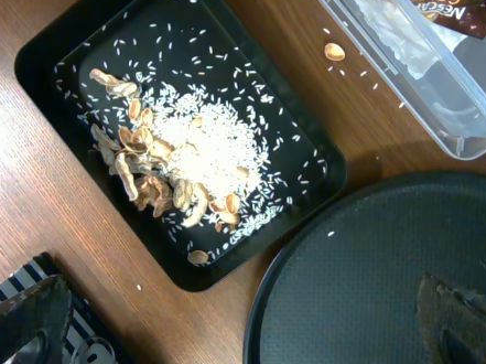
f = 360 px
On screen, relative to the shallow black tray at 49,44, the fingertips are lower.
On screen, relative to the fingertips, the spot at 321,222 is higher.
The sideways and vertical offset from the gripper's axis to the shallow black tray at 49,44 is 7 inches left and 1 inch up.
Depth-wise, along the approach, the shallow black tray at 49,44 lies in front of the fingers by 11 inches.
